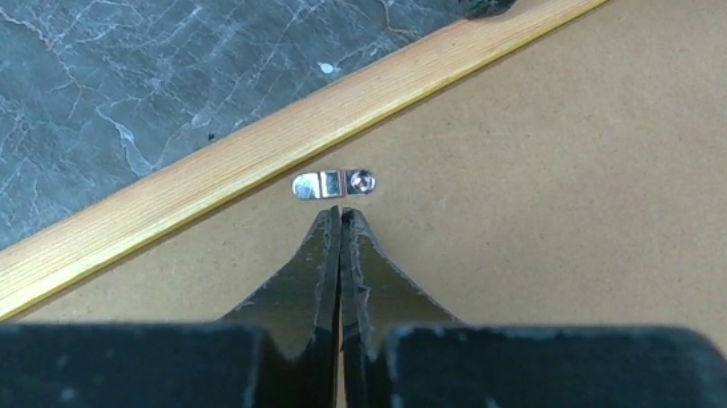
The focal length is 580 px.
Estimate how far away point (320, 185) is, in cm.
16.4
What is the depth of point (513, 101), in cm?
17.9
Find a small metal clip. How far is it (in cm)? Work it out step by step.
Location: (319, 185)
Edges: (292, 186), (375, 182)
Apparent size = √((375 - 292)² + (186 - 182)²) = 83 px
True size ≈ 2.4 cm
Distance = focal length × true size / apparent size = 580 × 2.4 / 83 = 16.8 cm
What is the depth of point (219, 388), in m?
0.031
